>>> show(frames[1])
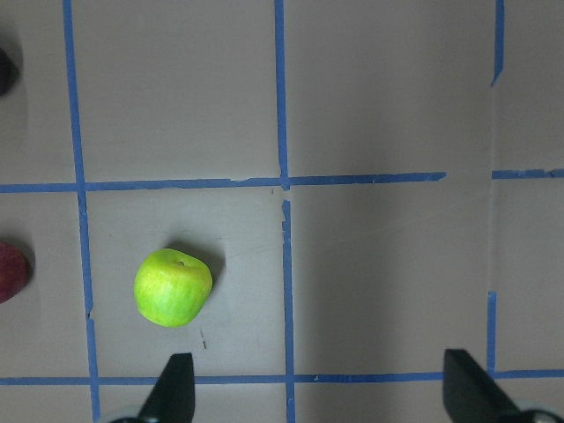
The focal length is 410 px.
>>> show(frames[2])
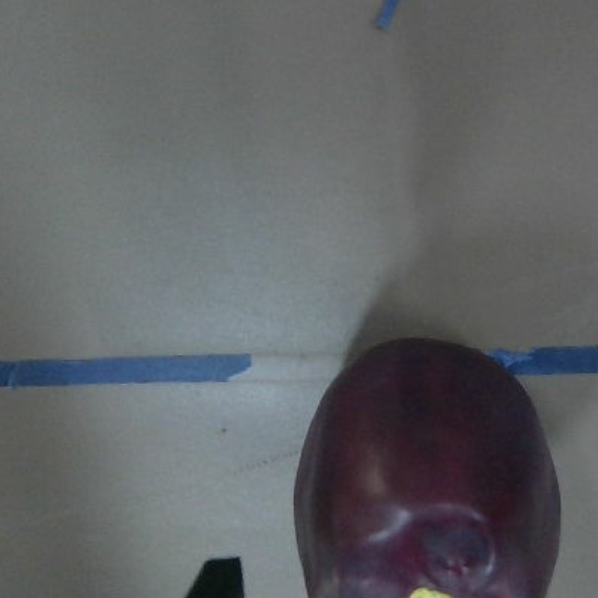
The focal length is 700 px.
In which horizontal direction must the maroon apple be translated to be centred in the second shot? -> left
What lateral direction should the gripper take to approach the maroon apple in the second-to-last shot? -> left
